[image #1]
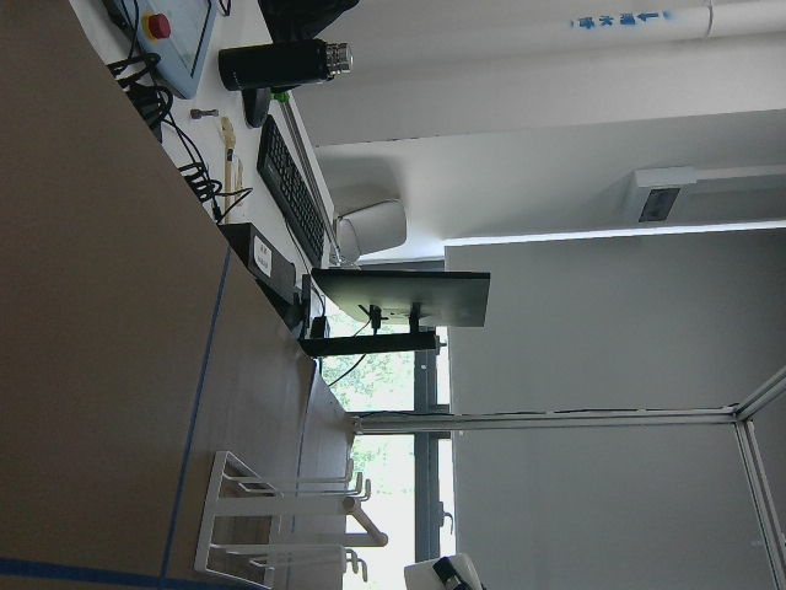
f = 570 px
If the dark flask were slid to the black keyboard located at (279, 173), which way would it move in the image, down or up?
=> down
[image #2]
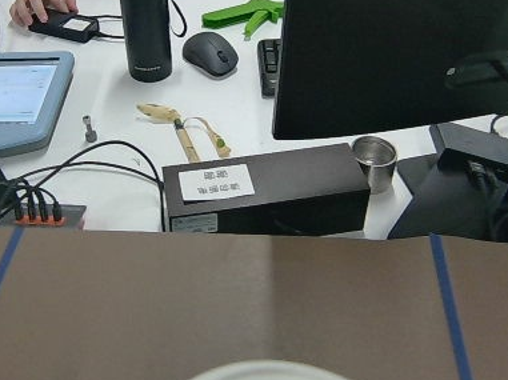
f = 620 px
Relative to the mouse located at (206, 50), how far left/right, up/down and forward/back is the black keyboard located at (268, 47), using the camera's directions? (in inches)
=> 4.0 inches to the right, 0.2 inches up and 0.8 inches forward
